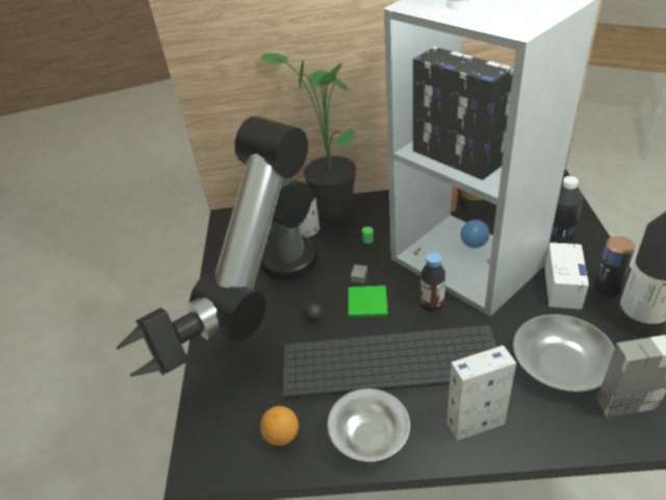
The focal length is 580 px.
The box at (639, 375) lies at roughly 990 mm from the camera.
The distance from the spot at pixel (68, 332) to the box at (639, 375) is 2069 mm.
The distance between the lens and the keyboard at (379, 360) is 1180 mm.
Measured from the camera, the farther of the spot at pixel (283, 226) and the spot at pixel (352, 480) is the spot at pixel (283, 226).
